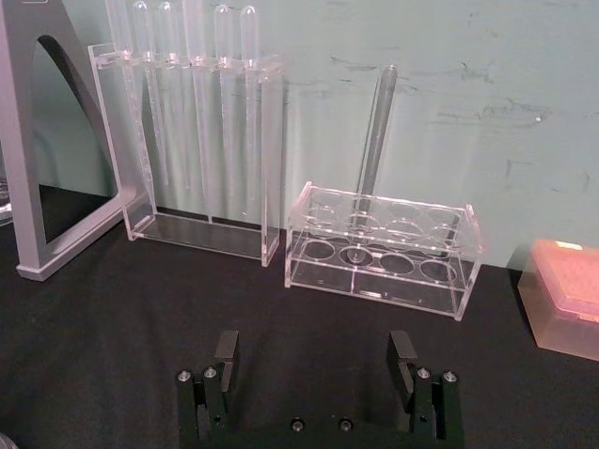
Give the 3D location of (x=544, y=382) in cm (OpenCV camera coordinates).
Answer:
(17.6, 11.4, 26.4)

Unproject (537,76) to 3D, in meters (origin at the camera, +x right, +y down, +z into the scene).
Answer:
(0.187, -0.117, 0.290)

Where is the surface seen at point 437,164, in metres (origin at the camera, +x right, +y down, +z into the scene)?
(0.129, -0.056, 0.345)

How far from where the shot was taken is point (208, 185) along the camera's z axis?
16.24 inches

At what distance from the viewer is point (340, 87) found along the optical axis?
0.333m

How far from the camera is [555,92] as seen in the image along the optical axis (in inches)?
11.51

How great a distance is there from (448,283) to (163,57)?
1.034ft

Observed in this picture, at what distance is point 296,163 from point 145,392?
24.4 cm

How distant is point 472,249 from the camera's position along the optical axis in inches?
12.46

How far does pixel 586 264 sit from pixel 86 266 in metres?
0.438

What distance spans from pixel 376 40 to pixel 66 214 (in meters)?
0.385

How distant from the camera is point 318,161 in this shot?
1.228 feet

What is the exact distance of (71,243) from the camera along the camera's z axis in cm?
35.4

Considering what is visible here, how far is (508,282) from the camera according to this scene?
1.175ft

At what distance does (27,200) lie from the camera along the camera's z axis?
302 mm

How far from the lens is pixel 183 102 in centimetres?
36.2

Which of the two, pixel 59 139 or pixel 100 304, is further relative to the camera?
pixel 59 139

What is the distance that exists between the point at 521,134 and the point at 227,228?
29.4 centimetres

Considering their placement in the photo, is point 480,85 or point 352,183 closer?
point 480,85

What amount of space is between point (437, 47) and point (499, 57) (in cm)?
4.8
